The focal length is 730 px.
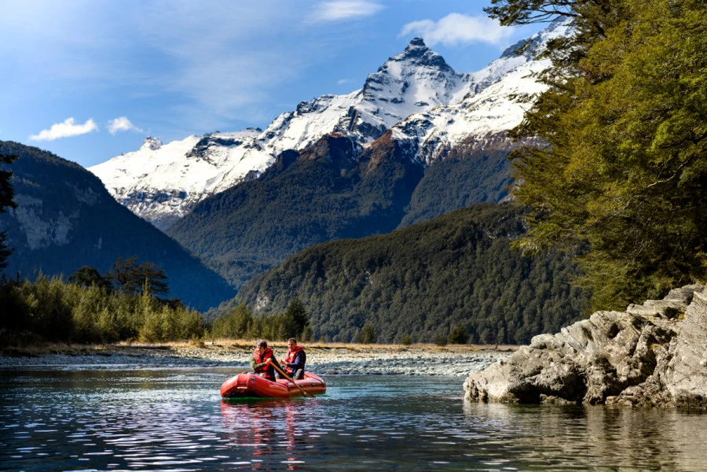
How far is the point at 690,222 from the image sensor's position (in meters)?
28.4

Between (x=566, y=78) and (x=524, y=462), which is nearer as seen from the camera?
(x=524, y=462)

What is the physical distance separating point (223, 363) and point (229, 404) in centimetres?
3571

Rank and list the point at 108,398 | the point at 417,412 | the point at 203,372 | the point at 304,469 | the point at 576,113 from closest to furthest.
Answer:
1. the point at 304,469
2. the point at 417,412
3. the point at 108,398
4. the point at 576,113
5. the point at 203,372

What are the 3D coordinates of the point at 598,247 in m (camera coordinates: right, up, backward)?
(12.45, -0.58, -37.25)

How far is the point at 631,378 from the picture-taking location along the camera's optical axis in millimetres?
22344

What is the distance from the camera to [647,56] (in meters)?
24.0

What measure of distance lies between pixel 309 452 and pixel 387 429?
4.22 metres

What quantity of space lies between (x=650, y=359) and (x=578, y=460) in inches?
413

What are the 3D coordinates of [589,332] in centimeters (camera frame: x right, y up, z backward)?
(773, -315, -2397)

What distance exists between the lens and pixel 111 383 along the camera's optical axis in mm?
34188

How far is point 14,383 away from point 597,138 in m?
27.1

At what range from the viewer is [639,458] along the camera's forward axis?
1292 centimetres

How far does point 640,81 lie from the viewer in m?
24.0

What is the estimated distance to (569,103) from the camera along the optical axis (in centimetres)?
3841

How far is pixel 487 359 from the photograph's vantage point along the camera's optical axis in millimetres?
63656

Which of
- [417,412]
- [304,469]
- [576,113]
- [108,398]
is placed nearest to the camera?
[304,469]

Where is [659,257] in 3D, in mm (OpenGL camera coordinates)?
(13624, -962, -32594)

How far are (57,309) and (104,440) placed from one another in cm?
5484

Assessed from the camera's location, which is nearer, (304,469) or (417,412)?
(304,469)

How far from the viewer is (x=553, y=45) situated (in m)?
40.7

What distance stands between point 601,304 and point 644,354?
719 inches

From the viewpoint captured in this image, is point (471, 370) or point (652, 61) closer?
point (652, 61)
